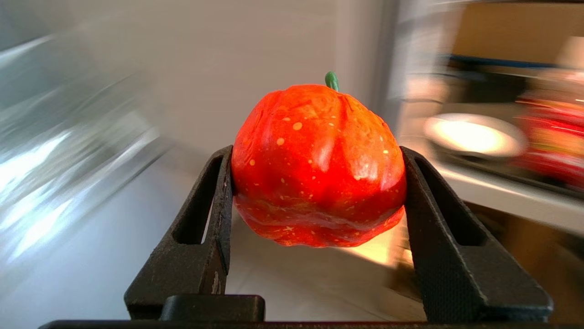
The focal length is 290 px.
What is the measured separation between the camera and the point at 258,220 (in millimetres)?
112
